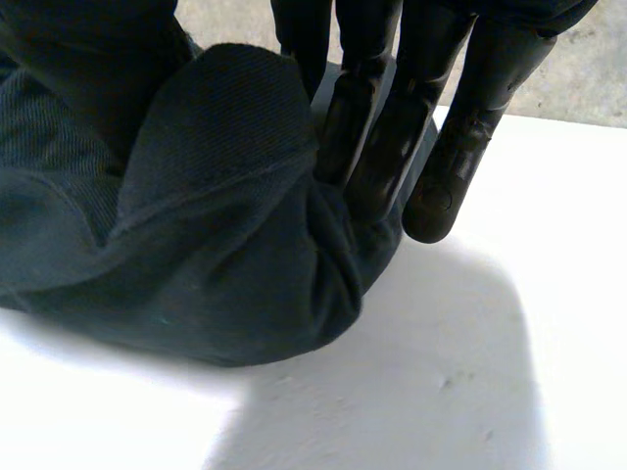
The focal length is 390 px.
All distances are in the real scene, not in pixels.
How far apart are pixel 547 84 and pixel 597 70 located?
0.186 ft

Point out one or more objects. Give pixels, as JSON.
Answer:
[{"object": "dark cloth", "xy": [195, 245]}]

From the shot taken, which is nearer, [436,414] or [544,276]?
[436,414]

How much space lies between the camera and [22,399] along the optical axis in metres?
0.091

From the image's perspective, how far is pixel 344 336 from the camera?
0.383ft

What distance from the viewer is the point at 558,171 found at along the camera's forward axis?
286 mm

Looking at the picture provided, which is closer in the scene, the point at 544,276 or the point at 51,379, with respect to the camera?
the point at 51,379

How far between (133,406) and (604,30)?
0.641 meters

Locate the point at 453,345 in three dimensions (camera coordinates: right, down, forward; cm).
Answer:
(4.3, 3.4, 11.5)

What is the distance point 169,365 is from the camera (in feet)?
0.341

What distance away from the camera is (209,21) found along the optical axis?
2.135 feet

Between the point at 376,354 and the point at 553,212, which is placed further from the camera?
the point at 553,212

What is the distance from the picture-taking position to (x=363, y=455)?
0.084m

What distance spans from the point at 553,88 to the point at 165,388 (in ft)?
2.016

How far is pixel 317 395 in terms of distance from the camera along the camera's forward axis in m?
0.097

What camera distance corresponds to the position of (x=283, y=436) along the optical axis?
0.285 ft

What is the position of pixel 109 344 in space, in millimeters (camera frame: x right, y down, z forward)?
(-57, 32, 109)

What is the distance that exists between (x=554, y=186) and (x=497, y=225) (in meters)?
0.096
